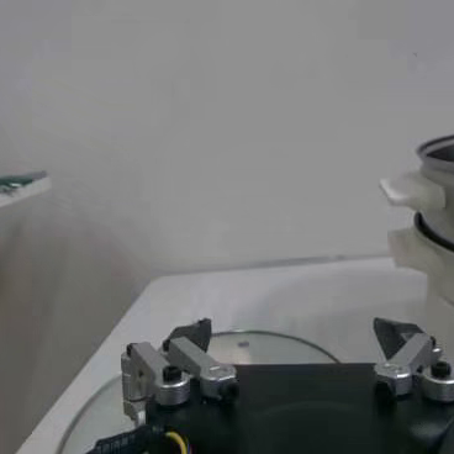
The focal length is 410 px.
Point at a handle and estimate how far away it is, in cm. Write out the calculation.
Pixel: (410, 189)
Endpoints: (384, 191), (443, 191)
Apparent size = 443 - 384 = 59 px
Physical size ≈ 5.1 cm
Distance = focal length × physical size / apparent size = 410 × 5.1 / 59 = 35.4 cm
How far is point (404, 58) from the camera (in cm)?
60.9
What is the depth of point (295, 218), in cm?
70.0
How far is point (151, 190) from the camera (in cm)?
70.4
